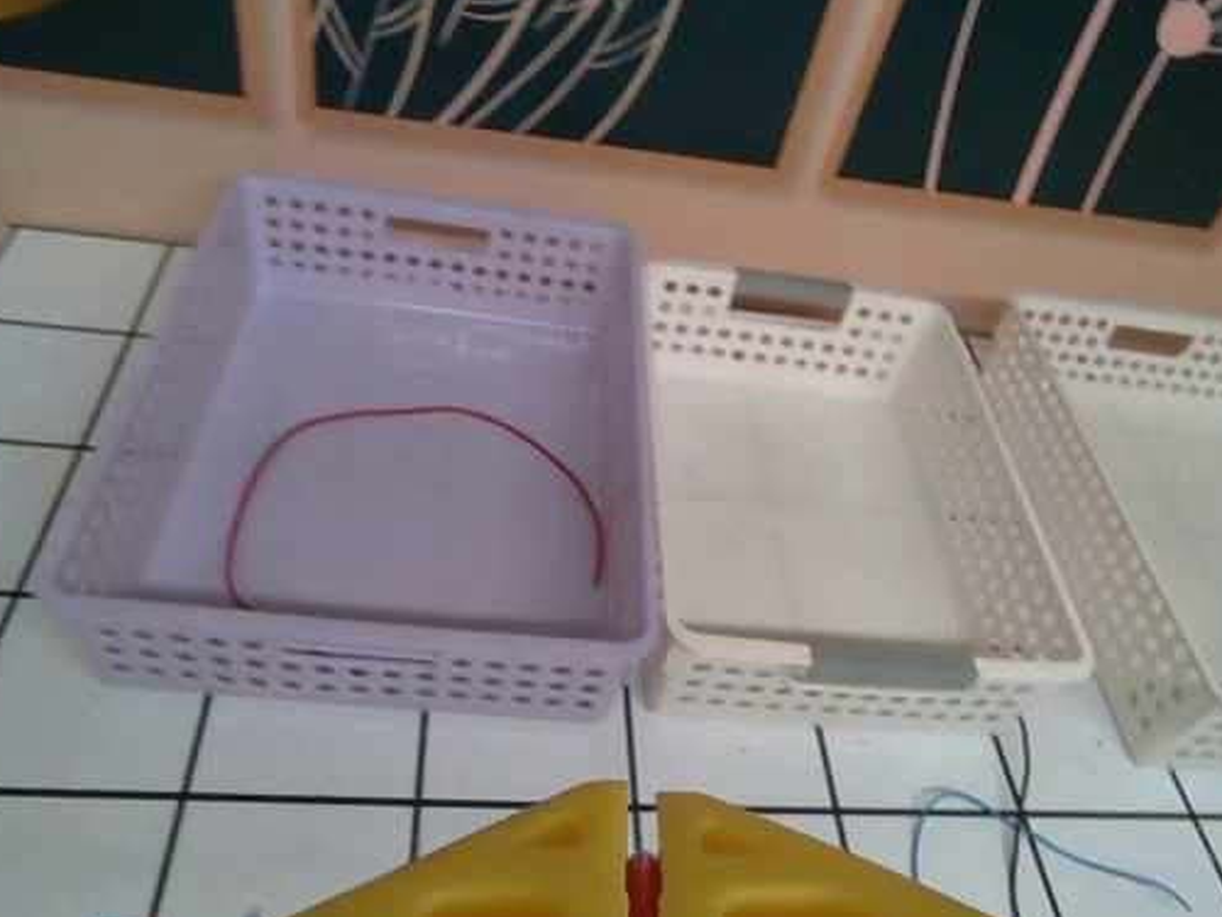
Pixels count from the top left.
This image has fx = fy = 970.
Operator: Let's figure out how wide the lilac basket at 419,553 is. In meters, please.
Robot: about 0.252 metres
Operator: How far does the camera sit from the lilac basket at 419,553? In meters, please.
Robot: about 0.522 metres
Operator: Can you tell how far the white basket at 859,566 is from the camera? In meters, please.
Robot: about 0.576 metres
